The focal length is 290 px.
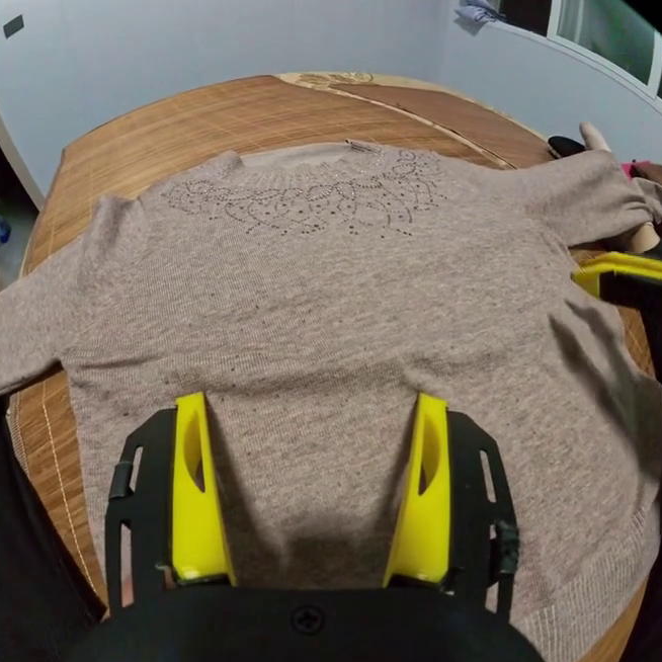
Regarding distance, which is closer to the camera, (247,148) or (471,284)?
(471,284)

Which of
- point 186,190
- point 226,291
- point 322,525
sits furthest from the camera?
point 186,190

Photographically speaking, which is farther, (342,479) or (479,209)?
(479,209)

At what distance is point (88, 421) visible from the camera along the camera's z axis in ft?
0.59

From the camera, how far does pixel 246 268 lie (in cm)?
28.6

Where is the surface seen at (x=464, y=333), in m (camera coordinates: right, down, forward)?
(0.126, -0.002, 0.258)

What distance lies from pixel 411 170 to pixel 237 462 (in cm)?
50.0

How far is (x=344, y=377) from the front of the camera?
22.4 centimetres

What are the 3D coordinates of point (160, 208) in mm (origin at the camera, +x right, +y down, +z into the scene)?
(-235, -188, 353)

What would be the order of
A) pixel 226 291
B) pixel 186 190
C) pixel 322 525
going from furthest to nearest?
pixel 186 190, pixel 226 291, pixel 322 525

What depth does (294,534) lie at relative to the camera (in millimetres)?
156

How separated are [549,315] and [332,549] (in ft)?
1.10

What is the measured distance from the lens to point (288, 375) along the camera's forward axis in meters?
0.22

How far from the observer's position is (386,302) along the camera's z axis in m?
0.27

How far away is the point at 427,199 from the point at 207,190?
0.32m

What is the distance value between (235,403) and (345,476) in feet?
0.33

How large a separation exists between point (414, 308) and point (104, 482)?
0.31 metres

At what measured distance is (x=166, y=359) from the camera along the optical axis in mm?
220

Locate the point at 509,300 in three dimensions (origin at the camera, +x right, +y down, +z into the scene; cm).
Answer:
(20.0, -4.3, 29.2)

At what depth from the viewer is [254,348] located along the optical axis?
0.761 ft

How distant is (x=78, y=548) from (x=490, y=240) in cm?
55.5

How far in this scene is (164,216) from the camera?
343mm
